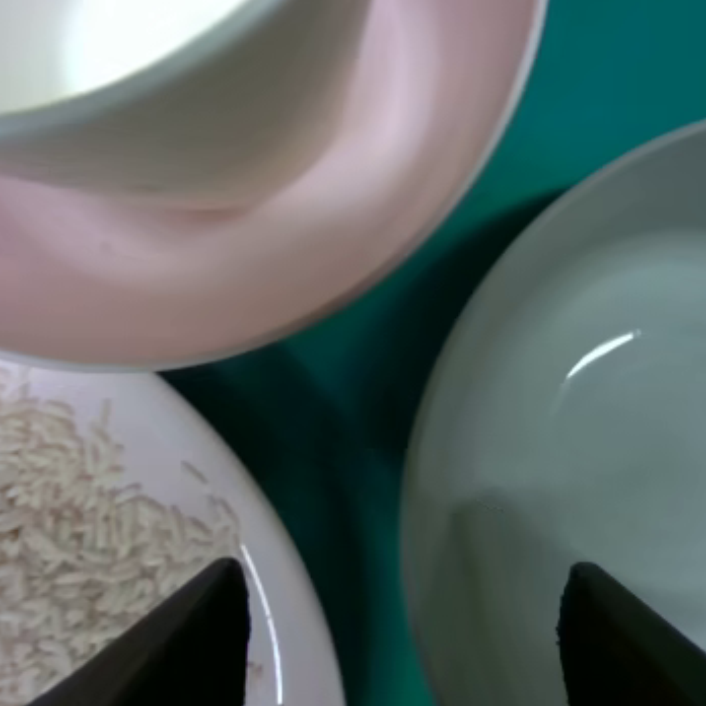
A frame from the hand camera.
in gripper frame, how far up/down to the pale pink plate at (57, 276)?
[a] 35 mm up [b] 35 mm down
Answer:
[a] 35 mm up
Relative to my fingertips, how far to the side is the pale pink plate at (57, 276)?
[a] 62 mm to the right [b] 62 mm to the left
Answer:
[b] 62 mm to the left
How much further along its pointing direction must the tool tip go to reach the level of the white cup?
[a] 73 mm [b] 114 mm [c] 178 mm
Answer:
[a] 73 mm
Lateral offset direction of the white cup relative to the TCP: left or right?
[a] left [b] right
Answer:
[a] left
